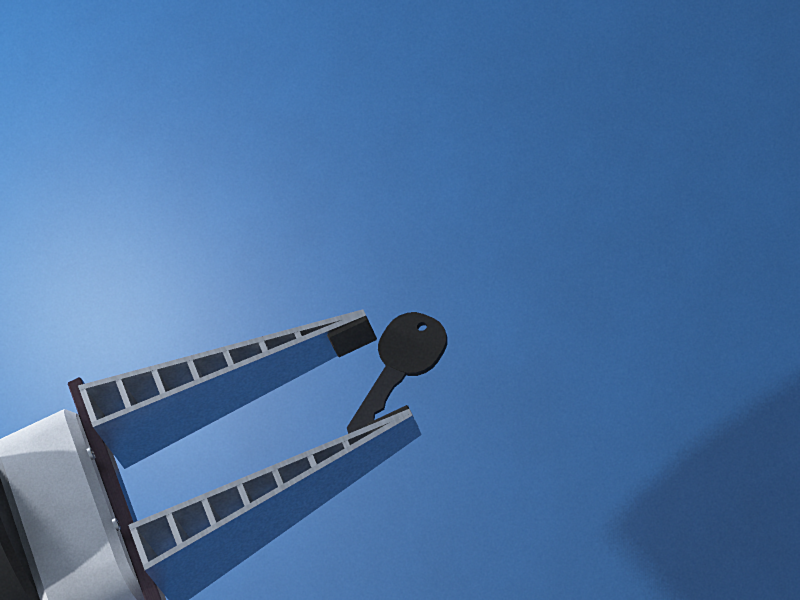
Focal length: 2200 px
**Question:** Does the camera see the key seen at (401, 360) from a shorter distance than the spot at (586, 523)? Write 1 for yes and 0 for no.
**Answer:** 1

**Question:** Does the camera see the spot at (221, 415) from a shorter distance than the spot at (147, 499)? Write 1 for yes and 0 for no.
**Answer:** 1

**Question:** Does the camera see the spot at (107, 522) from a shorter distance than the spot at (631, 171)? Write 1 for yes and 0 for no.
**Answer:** 1

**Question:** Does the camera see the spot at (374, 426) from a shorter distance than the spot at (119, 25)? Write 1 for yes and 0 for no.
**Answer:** 1

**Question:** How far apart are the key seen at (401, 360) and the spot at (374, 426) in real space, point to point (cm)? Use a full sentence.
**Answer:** The direct distance between the key seen at (401, 360) and the spot at (374, 426) works out to 3.4 cm.

